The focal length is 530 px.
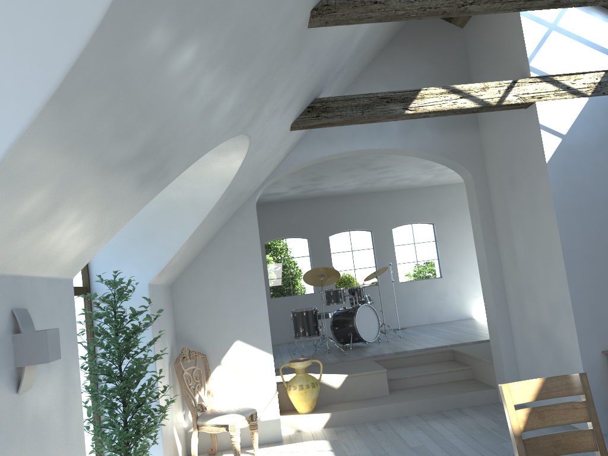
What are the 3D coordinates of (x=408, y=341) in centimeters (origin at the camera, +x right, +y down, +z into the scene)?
(173, 188, 877)

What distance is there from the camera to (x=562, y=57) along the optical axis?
5.09 meters

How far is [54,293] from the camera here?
2.51 m

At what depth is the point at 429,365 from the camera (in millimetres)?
7362

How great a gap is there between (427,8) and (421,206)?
8.69 metres

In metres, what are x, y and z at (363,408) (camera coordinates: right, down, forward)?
(0.68, 2.08, 6.05)

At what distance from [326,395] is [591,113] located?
14.0ft

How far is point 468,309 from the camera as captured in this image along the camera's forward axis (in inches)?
444

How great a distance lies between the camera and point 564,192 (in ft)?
16.2

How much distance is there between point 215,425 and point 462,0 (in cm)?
417

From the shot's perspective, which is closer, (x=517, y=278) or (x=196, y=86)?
(x=196, y=86)

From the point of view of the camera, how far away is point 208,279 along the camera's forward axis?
19.1 feet

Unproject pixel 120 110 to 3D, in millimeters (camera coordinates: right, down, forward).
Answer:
(-649, -414, 1861)

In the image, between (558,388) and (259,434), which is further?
(259,434)

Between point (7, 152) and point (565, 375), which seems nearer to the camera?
point (7, 152)

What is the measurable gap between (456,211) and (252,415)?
764 cm

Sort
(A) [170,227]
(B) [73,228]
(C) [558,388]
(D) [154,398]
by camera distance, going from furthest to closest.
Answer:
(A) [170,227], (D) [154,398], (C) [558,388], (B) [73,228]

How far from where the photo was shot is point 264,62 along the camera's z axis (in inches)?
111

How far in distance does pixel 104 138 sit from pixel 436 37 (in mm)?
5425

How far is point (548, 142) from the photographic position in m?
4.98

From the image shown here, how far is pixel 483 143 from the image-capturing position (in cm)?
622

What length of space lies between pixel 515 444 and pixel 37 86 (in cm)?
259

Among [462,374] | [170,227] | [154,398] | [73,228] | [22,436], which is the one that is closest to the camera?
[22,436]
